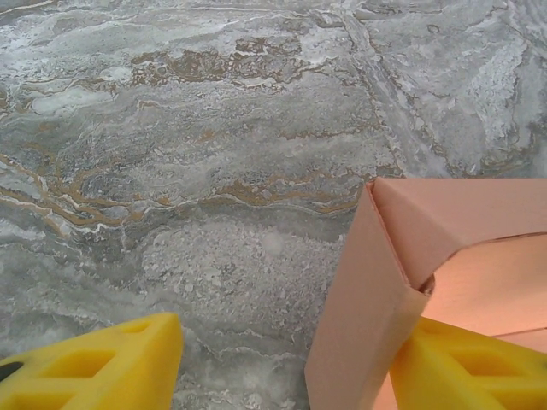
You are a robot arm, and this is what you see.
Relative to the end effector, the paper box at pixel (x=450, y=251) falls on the right.
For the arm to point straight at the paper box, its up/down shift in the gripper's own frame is 3.5 centimetres up.
